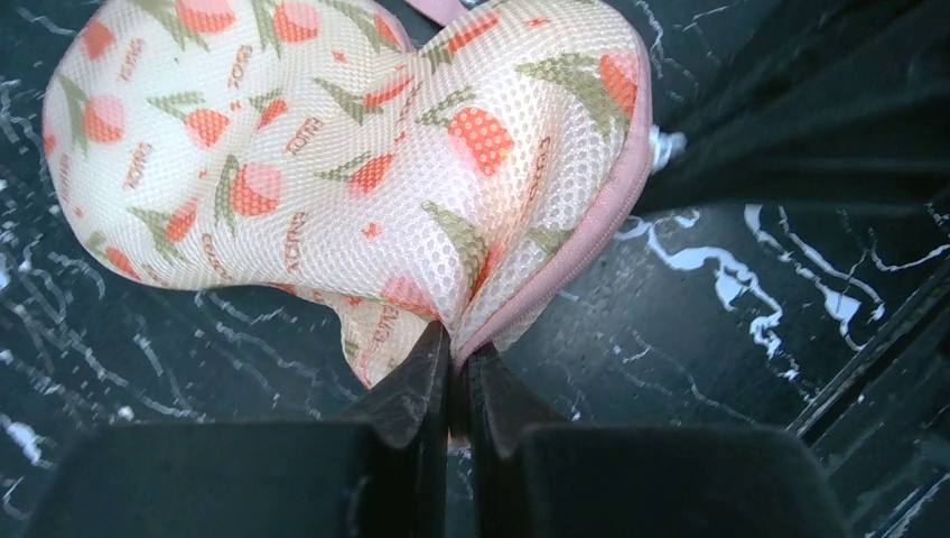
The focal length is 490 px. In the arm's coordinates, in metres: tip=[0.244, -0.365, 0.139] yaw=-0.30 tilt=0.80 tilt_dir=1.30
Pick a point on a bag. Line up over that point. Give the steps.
Bag: pixel (295, 156)
Where the gripper would land: (472, 291)
Offset right in the picture ≈ -0.065 m
Offset up in the picture ≈ 0.061 m
Picture right, in the arm's axes = (cos(yaw), sin(yaw)) = (cos(-0.30), sin(-0.30)) = (0.955, -0.296)
Picture up, in the arm's axes = (-sin(yaw), cos(yaw)) = (0.296, 0.955)
Move = offset right · picture right + offset up · picture up = -0.065 · (0.955, -0.296) + 0.061 · (0.296, 0.955) = (-0.044, 0.077) m
Goal = tip + move = (0.244, -0.365) + (-0.044, 0.077) = (0.200, -0.288) m
Length of the move = √((-0.044)² + 0.077²) = 0.089 m
Lined up to begin with (within 0.02 m)? 0.089 ≥ 0.02, so no
